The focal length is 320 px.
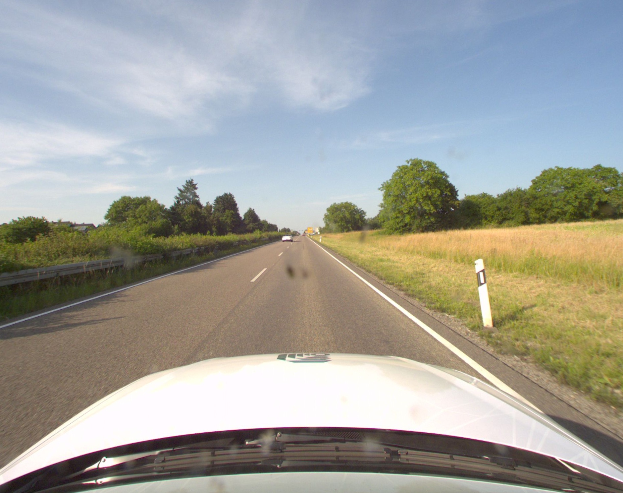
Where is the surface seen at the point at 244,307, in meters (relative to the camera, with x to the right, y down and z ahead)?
(-1.41, 1.24, 6.66)

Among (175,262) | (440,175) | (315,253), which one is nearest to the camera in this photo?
(175,262)

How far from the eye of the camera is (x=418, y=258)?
60.2 ft

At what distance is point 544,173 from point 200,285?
68472mm

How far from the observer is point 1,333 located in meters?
5.07

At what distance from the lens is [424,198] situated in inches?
1910

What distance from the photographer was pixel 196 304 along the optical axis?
277 inches

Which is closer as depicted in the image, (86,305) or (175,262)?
(86,305)

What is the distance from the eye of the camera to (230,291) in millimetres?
8400

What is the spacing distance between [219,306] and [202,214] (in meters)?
76.6

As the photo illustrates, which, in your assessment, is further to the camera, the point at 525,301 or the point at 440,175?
the point at 440,175

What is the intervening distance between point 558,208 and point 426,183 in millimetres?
24596

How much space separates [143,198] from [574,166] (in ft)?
282

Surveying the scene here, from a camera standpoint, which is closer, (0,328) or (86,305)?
(0,328)

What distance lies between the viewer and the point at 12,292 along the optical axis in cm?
699

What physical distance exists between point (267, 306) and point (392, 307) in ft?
8.47

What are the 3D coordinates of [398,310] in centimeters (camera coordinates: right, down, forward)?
(166, 121, 633)

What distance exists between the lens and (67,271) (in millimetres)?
8719

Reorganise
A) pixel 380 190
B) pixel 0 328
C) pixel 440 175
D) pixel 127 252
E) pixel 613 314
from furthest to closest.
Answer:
pixel 380 190
pixel 440 175
pixel 127 252
pixel 613 314
pixel 0 328

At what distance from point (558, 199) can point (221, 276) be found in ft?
207

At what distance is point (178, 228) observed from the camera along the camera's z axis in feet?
219

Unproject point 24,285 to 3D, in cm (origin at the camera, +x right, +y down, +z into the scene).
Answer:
(-732, 98, 793)

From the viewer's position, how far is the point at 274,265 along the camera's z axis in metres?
15.5
